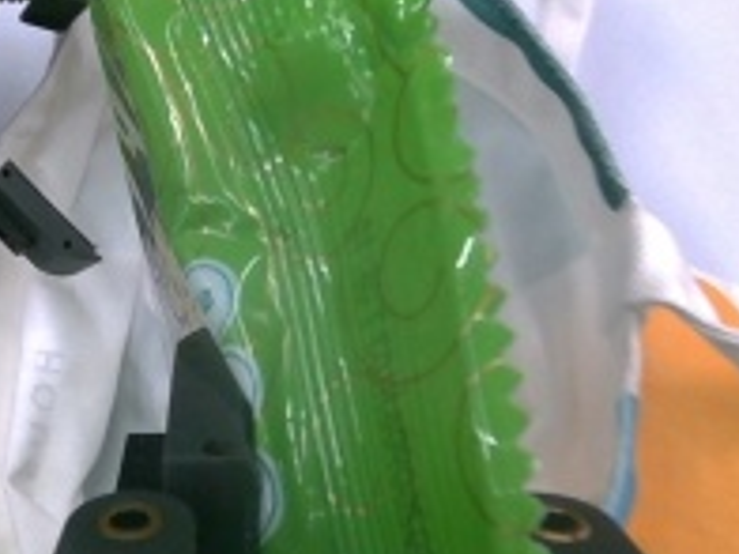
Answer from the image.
Question: Please tell me whether the spot at pixel (443, 13) or the spot at pixel (35, 156) is farther from the camera. Tell me briefly.
Answer: The spot at pixel (35, 156) is more distant.

Question: What distance is the spot at pixel (703, 28) from the camera at? Tell me briefly.
Answer: 40.9 centimetres from the camera.

Question: Could you figure out which of the spot at pixel (224, 518) and the spot at pixel (661, 77) is farther away? Tell me briefly.
Answer: The spot at pixel (661, 77) is further.

Question: the depth at the spot at pixel (529, 269)? Tell me briefly.
Answer: 25.6 centimetres.

Question: Where along the depth axis is the spot at pixel (635, 390), counting from the camera? Tell me briefly.
Answer: Roughly 19.0 centimetres from the viewpoint.

